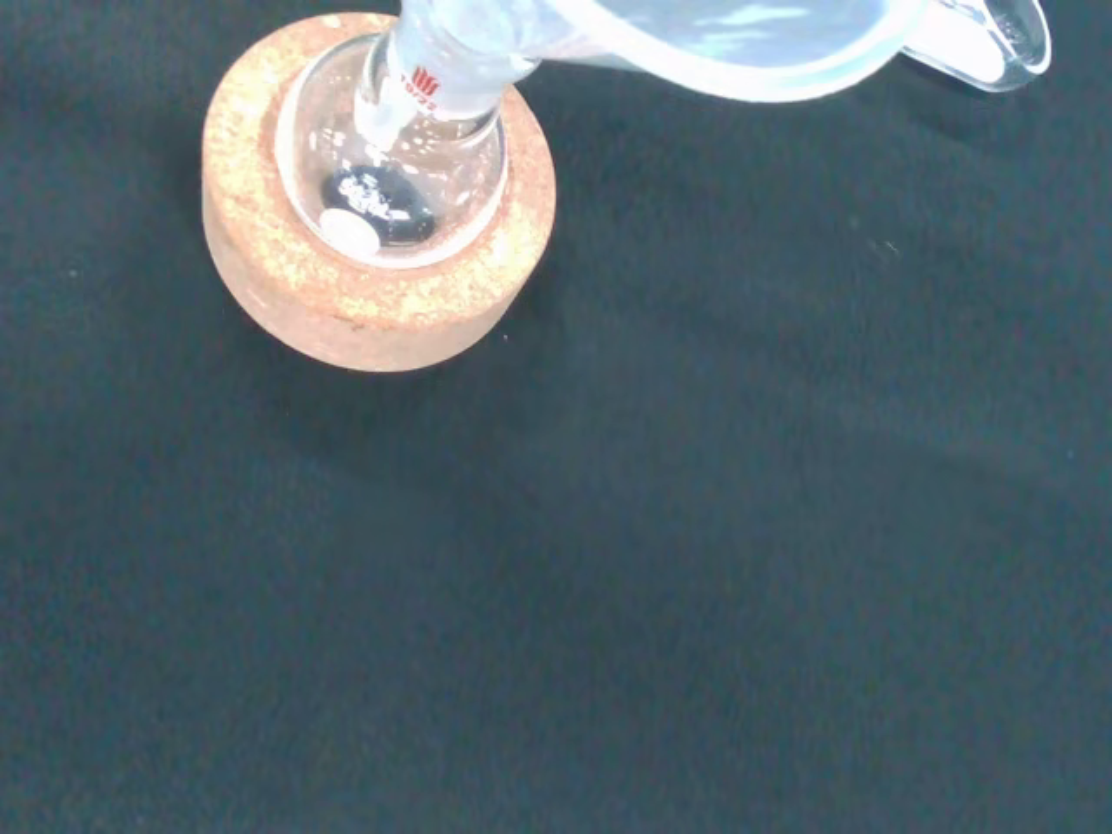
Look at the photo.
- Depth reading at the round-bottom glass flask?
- ~8.8 inches
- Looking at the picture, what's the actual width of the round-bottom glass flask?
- ~1.9 inches
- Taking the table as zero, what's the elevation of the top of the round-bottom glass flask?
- ~2.7 inches
